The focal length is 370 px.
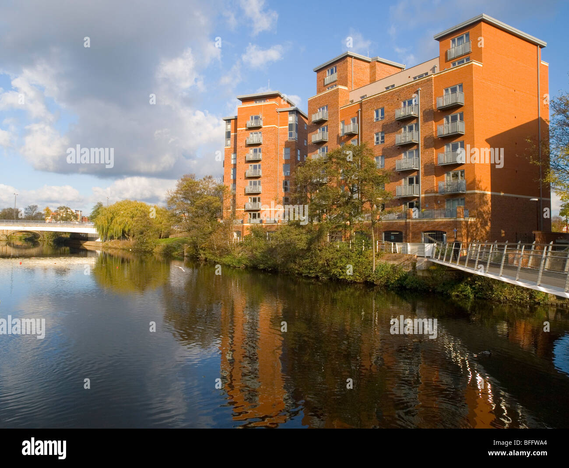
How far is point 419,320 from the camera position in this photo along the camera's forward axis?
1803 centimetres

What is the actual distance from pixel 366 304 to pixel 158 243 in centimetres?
5286

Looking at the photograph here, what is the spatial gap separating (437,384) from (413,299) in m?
13.4

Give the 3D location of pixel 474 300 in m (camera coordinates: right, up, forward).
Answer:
(11.69, -4.07, 22.48)

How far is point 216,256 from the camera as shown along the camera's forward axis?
48594 mm

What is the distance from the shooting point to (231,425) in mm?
8219

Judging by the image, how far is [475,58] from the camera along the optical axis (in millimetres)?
34281

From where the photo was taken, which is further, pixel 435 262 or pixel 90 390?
pixel 435 262

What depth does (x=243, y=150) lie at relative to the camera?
194 ft

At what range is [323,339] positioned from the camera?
48.9ft

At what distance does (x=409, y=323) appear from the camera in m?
17.4

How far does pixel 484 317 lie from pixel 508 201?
2060cm

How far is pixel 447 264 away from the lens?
2264 cm

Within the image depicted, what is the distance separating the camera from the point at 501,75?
1364 inches

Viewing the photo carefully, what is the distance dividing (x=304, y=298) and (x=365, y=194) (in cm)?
1011

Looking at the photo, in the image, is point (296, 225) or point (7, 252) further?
point (7, 252)

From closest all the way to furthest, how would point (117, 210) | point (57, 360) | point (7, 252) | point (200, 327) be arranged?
1. point (57, 360)
2. point (200, 327)
3. point (7, 252)
4. point (117, 210)

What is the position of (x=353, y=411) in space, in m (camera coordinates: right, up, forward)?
(1.68, -4.32, 8.88)

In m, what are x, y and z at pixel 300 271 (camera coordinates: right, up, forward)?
(1.59, -3.64, 35.34)

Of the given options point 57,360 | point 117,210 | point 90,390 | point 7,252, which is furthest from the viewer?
point 117,210

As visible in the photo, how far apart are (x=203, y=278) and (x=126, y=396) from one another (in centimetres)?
2437

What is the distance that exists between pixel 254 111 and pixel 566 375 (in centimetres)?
5509

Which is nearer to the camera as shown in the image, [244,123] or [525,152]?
[525,152]
